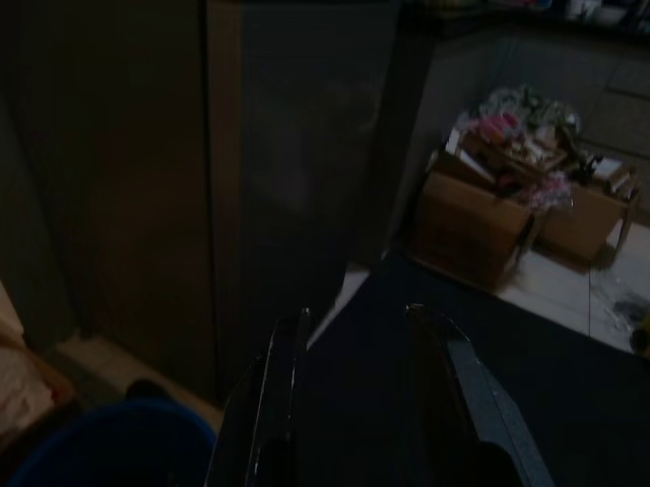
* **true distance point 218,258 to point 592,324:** 47 inches
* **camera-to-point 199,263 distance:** 26 inches
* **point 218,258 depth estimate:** 25 inches
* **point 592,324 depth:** 50 inches
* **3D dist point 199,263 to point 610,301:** 53 inches
